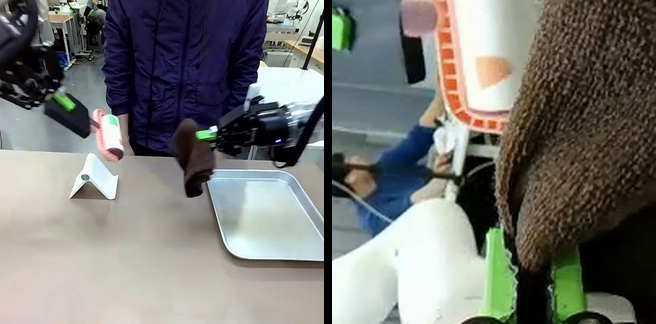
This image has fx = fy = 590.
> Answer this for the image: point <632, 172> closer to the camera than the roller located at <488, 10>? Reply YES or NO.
YES
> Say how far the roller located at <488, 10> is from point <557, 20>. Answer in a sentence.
They're about 17.1 cm apart.
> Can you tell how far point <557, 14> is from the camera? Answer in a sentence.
The camera is 11.5 cm from point <557, 14>.
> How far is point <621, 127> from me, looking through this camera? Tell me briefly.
Somewhere near 11.5 cm.
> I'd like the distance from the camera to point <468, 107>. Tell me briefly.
Approximately 30.8 cm.
